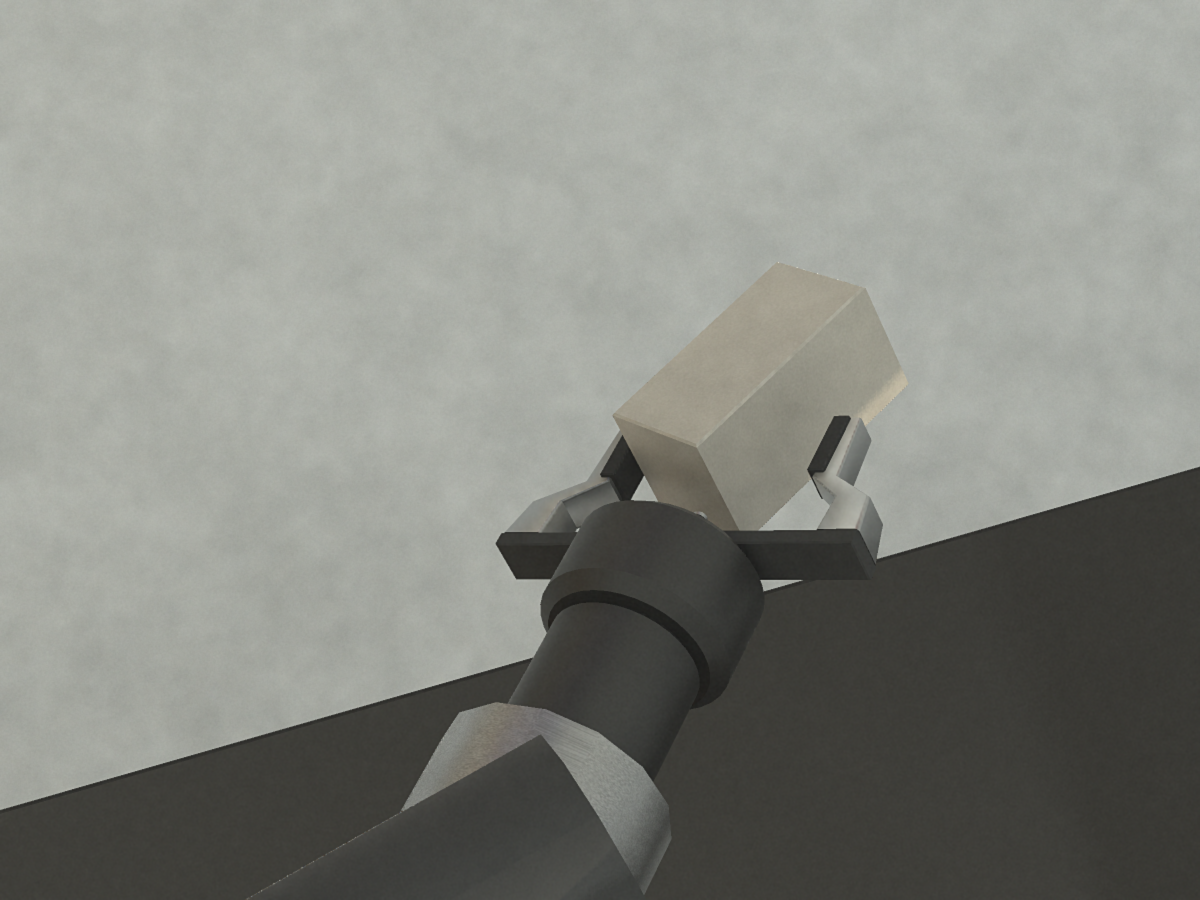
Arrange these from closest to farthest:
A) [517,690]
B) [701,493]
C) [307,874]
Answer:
[307,874] → [517,690] → [701,493]

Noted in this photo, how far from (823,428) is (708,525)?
0.084 metres

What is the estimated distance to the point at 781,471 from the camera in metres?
0.945

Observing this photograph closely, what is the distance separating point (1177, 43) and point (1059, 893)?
922 millimetres

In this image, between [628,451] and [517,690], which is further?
[628,451]

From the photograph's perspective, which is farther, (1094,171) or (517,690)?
(1094,171)

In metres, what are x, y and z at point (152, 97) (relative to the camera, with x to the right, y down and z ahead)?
(-0.286, -0.225, 1.821)

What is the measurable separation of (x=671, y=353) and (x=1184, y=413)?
1.036 ft

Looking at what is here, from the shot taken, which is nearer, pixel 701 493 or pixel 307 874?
pixel 307 874

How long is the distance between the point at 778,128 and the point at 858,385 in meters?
0.871

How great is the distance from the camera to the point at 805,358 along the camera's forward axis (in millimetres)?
939

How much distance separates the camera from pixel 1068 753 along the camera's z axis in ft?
3.432

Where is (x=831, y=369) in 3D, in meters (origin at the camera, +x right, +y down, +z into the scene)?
(0.077, -0.027, 0.948)

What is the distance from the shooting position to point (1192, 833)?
103.6cm

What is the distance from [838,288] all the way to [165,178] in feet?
3.044

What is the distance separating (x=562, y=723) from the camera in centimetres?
82.6

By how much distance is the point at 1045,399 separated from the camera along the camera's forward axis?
174.7 cm

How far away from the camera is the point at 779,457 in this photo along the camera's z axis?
943 millimetres

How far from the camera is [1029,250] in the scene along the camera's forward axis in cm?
177.9

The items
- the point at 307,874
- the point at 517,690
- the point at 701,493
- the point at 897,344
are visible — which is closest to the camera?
the point at 307,874

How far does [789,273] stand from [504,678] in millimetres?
196

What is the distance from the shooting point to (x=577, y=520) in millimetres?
959

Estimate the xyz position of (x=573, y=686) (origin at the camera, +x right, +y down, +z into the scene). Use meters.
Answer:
(-0.008, 0.070, 0.850)
